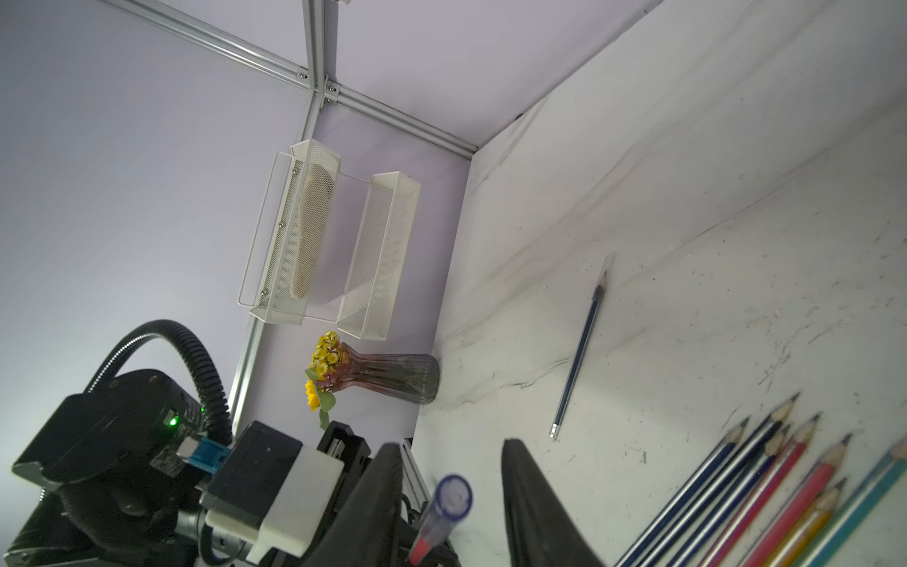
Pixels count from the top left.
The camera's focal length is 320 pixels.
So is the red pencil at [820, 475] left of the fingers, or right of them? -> Right.
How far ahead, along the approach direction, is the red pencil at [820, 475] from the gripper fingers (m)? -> About 0.049 meters.
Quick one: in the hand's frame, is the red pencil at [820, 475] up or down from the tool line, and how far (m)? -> Down by 0.080 meters.
